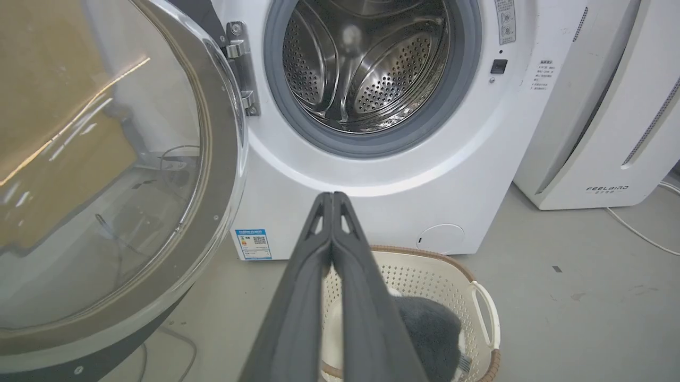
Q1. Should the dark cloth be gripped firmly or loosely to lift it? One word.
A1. Firmly

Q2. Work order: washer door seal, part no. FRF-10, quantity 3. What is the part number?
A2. It's FRF-10.

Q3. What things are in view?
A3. A washing machine, a basket with dark cloth in it, another white appliance, some cables and a gripper are in view.

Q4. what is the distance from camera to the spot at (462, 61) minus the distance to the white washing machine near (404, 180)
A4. Approximately -12.9 cm.

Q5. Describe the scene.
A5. A white front-loading machine stands on a grey floor with its round door swung open to the left. In front of it is a pale basket with brown trim holding a dark grey cloth, partly hidden by the gripper. Another white appliance stands to the right.

